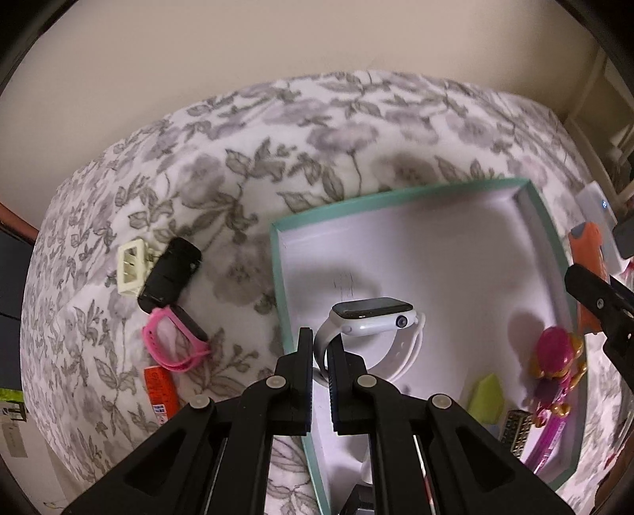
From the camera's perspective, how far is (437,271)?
0.159 metres

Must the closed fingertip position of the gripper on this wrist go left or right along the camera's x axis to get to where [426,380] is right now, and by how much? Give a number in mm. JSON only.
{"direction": "right", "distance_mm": 73}

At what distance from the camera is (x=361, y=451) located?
13.1cm

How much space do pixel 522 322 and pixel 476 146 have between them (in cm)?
17.6

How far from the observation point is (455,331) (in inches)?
5.70

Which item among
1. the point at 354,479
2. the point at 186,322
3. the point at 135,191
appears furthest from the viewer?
the point at 135,191

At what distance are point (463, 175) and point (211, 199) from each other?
0.236 m

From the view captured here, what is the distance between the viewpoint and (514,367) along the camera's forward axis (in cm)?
12.7

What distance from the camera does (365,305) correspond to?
4.45 inches

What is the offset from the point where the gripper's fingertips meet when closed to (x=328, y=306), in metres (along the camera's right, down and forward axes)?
(0.008, -0.011, 0.034)

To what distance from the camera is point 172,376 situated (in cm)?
16.7

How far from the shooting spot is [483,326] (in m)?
0.142

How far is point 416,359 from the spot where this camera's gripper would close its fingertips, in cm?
7.2

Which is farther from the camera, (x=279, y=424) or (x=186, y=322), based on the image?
(x=186, y=322)

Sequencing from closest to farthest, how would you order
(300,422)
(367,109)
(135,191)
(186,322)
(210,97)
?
(300,422), (186,322), (367,109), (135,191), (210,97)

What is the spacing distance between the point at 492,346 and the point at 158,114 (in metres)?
0.549

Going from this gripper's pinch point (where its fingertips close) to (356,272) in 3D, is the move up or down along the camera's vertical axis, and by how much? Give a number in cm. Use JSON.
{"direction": "up", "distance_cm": 3.5}

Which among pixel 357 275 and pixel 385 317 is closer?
pixel 385 317

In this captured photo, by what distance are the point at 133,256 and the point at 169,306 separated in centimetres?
7.4

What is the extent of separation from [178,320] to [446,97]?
0.372 m

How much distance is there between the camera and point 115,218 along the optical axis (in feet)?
0.783

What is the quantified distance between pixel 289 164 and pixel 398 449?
219 millimetres

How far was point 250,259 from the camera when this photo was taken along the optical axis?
0.611ft

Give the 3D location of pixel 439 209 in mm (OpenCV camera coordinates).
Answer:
(97, -49, 171)

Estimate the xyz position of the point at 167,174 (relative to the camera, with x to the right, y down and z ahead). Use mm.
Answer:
(-175, -115, 233)

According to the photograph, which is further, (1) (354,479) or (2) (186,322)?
(2) (186,322)

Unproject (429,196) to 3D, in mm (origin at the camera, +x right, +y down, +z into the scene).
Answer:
(82, -55, 157)
